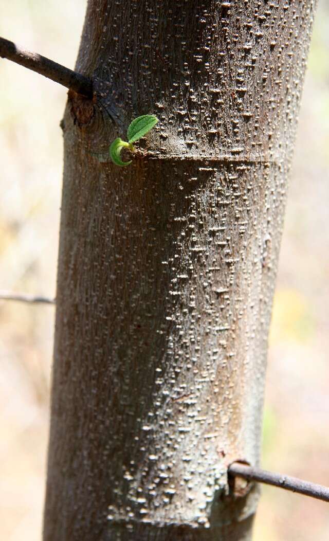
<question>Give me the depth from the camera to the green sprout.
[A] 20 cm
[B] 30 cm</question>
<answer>[B] 30 cm</answer>
